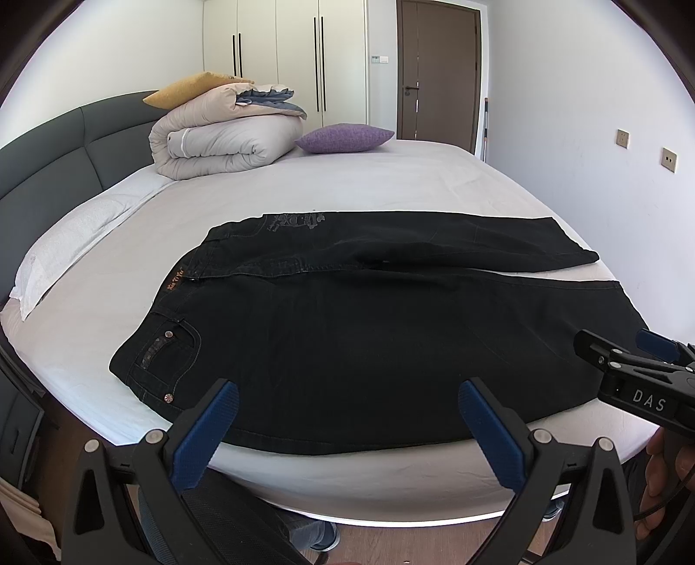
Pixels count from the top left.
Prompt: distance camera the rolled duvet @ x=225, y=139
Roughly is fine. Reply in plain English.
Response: Around 856 mm.

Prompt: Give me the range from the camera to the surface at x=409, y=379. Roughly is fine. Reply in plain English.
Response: Estimated at 226 mm.

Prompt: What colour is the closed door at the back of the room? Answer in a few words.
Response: Dark brown

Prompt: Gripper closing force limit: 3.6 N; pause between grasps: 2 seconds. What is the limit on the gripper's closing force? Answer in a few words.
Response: 3.6 N

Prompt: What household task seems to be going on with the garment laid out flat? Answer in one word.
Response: Folding

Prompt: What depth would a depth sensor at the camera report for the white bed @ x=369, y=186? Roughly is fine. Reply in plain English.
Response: The white bed @ x=369, y=186 sits about 661 mm away.

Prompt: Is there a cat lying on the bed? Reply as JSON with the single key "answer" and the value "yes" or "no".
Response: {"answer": "no"}

